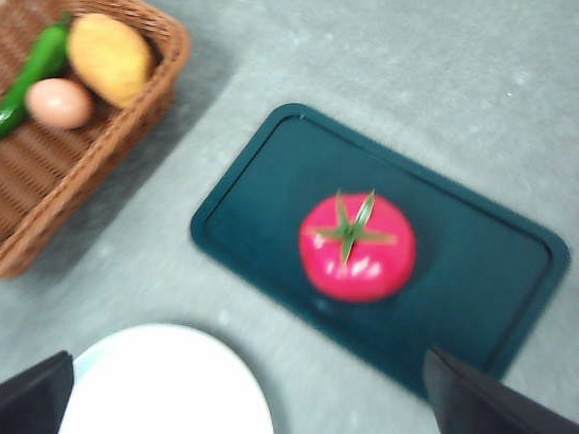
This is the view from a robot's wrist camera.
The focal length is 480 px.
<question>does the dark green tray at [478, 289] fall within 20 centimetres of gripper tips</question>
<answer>no</answer>
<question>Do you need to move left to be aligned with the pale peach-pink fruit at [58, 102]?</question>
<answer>yes</answer>
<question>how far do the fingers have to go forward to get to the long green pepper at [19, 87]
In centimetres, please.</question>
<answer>About 34.9 centimetres, forward only.</answer>
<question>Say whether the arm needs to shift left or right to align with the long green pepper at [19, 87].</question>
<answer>Easy: left.</answer>
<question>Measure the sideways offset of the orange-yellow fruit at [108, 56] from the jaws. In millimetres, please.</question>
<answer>114 millimetres left to line up with the orange-yellow fruit at [108, 56].</answer>
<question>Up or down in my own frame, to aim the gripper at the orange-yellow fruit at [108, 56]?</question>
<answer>In the gripper's own frame, pointing straight at the orange-yellow fruit at [108, 56] requires the gripper to move up.</answer>
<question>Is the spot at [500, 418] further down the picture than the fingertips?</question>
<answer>Yes.</answer>
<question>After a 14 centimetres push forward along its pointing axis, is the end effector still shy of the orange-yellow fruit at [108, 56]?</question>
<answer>yes</answer>
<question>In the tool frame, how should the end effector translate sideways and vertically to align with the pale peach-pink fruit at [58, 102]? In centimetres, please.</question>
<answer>The in-plane displacement from the gripper axis to the pale peach-pink fruit at [58, 102] amounts to 16.2 centimetres left and 4.2 centimetres up.</answer>
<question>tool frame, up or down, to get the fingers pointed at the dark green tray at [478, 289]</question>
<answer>In the tool frame, pointing straight at the dark green tray at [478, 289] requires the gripper to move down.</answer>
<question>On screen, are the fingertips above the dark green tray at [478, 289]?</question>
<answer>No.</answer>
